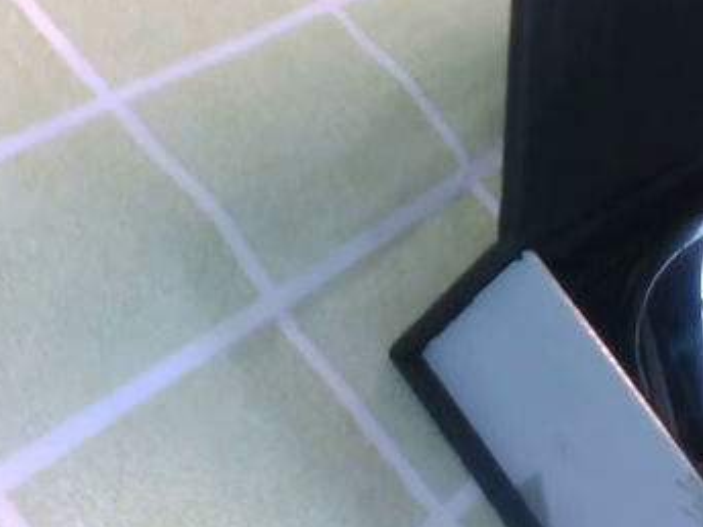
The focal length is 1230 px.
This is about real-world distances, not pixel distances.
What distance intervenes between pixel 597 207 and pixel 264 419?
0.056m

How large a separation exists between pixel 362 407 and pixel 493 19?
0.090 m

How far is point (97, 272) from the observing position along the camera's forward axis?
0.173 metres

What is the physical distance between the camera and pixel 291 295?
186 millimetres

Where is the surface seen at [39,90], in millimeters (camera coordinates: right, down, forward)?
(-46, -26, 185)

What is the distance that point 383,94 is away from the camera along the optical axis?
8.36 inches

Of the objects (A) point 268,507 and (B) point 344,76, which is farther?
(B) point 344,76

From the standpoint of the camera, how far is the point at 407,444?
18.3 cm

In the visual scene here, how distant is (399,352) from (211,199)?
3.7cm

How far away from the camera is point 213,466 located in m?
0.169

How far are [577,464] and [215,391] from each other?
0.051 metres

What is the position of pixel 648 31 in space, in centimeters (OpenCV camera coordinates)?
(3.9, -3.0, 15.7)

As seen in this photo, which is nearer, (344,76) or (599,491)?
(599,491)

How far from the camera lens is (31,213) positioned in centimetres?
17.4

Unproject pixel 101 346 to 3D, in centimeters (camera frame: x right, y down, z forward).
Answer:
(-3.3, 1.1, 16.9)

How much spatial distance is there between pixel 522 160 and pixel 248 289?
0.158 ft

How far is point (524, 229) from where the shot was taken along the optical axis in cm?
16.5

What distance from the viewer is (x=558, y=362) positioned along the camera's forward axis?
16.8 centimetres

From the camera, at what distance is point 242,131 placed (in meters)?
0.196

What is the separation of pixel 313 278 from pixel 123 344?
0.105 feet
